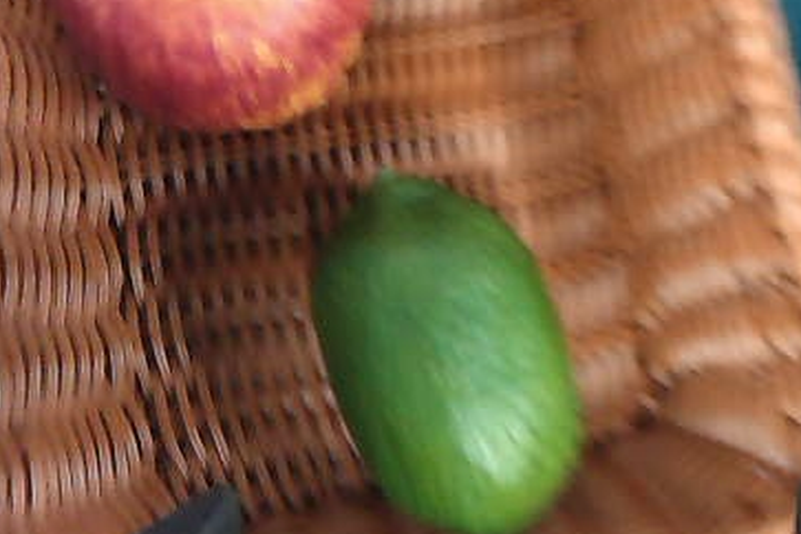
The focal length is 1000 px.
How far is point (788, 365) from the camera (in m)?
0.233
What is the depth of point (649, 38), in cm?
26.0
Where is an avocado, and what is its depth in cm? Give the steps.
Pixel: (440, 327)
Edges: (335, 393), (559, 319)
Apparent size = sqrt((559 - 335)^2 + (393 - 319)^2) = 236 px
True size: about 5.3 cm
Distance = focal length * true size / apparent size = 1000 * 5.3 / 236 = 22.5 cm
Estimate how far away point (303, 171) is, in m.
0.264
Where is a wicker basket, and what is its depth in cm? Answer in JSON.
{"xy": [95, 268], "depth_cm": 24.1}
